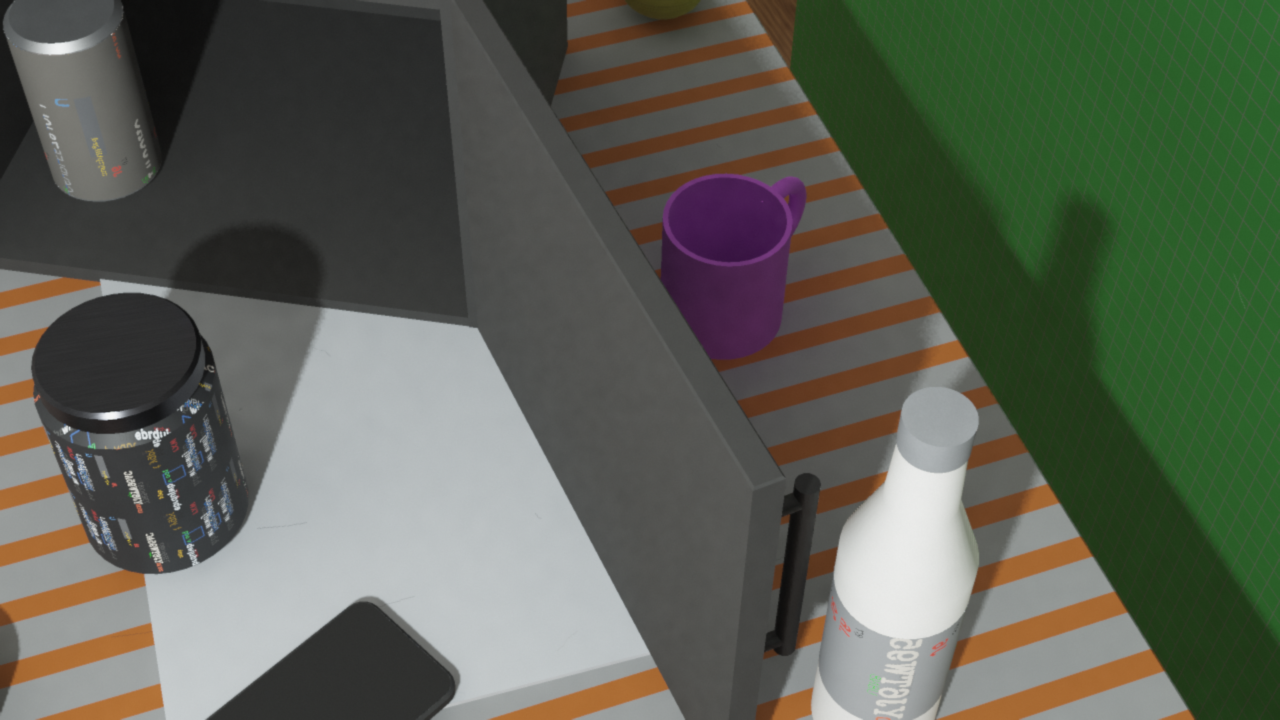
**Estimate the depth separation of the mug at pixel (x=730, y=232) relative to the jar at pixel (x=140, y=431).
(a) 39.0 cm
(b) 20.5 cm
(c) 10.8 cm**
b

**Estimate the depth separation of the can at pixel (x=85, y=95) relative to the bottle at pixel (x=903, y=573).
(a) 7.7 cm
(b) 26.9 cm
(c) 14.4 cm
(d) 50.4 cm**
b

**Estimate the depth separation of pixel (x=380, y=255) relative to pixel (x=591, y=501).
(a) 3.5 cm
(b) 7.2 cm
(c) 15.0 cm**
c

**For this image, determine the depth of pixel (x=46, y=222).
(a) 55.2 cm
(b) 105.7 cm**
b

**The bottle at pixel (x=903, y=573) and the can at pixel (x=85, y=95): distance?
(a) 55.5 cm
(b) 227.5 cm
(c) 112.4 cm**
a

